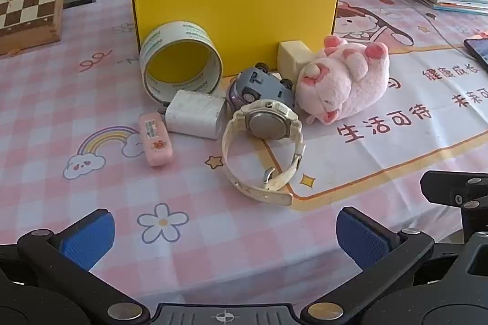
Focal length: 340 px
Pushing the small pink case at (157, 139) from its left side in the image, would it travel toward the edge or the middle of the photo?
The middle.
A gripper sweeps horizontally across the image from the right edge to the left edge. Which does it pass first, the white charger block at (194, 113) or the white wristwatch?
The white wristwatch.
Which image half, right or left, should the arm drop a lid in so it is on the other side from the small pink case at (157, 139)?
Right.
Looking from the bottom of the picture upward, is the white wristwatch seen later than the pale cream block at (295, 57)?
No.
